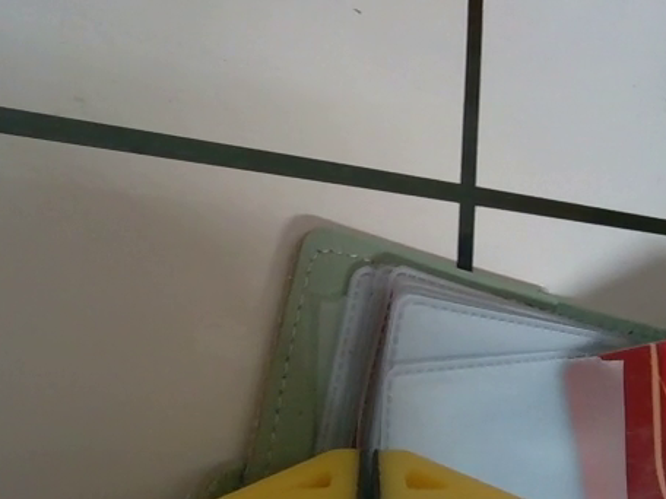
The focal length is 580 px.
The point at (x=402, y=489) from the point at (x=551, y=171), distance in m? Roughly is fine.

0.08 m

distance camera the point at (x=551, y=171)
(Unit: m) Roughly is fine.

0.13 m

depth of the point at (x=263, y=110)
(Unit: m) Roughly is fine.

0.10 m

distance from the point at (x=263, y=110) to the point at (x=342, y=340) in m? Roughly is fine.

0.04 m

